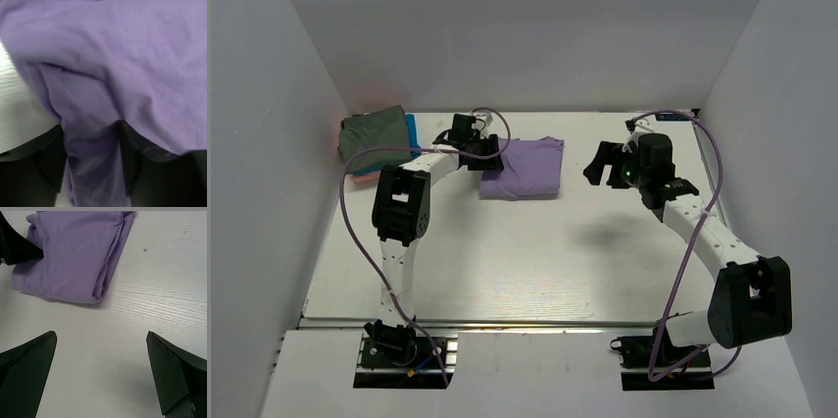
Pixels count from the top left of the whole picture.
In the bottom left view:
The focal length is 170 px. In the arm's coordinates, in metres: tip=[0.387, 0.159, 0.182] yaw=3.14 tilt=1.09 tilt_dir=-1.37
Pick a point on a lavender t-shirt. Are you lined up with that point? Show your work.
Lavender t-shirt: pixel (78, 258)
Where the gripper would land if lowered straight down: (139, 340)
Gap right in the image ≈ -0.108 m
Gap up in the image ≈ 0.158 m
Image right, in the arm's axes = (cos(yaw), sin(yaw)) = (cos(3.14), sin(3.14)) = (-1.000, 0.002)
Image up, in the arm's axes = (-sin(yaw), cos(yaw)) = (-0.002, -1.000)
Move = gap right × image right + gap up × image up = -0.108 × (-1.000, 0.002) + 0.158 × (-0.002, -1.000) = (0.108, -0.158) m
Target = tip + move = (0.387, 0.159) + (0.108, -0.158) = (0.495, 0.001) m
Distance to move = √(0.108² + (-0.158)²) = 0.191 m
Lined up (within 0.02 m)? 0.191 ≥ 0.02, so no
